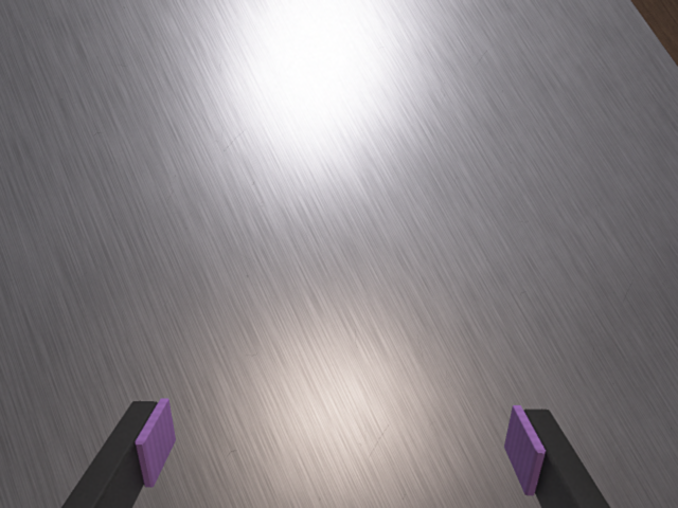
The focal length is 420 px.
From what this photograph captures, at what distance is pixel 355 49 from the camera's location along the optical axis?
9.84 inches

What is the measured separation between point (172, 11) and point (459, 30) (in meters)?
0.172

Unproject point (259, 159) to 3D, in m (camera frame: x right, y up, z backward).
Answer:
(-0.042, 0.049, -0.220)

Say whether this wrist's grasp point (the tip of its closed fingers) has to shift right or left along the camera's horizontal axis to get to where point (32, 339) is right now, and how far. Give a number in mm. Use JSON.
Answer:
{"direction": "left", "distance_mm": 131}

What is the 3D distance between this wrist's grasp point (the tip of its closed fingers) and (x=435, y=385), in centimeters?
10.0

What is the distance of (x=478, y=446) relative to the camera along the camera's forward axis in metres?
0.201

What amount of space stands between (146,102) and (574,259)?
9.70 inches

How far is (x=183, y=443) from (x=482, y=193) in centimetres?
19.6

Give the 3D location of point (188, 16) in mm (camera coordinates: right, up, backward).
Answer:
(-84, 133, -236)

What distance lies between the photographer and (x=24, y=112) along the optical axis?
0.205 meters

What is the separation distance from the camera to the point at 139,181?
206 mm

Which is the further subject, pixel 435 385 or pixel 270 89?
pixel 270 89

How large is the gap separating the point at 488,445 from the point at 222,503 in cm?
12.3

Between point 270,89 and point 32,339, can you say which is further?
point 270,89

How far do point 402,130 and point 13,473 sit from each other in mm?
239

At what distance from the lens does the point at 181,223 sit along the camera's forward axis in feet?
0.670

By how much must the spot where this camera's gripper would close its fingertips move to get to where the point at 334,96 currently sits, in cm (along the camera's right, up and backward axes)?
(-0.3, 13.6, -12.0)

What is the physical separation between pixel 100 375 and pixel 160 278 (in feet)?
0.155

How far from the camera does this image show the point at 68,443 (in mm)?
172

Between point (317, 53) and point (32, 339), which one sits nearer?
point (32, 339)

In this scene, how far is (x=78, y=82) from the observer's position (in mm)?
214

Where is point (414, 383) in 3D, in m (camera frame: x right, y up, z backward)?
(0.036, -0.062, -0.204)

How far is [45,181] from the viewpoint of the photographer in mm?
198

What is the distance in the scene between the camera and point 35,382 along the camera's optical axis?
0.176 metres

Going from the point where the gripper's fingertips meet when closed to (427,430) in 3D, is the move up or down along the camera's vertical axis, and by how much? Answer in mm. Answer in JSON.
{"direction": "down", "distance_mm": 36}
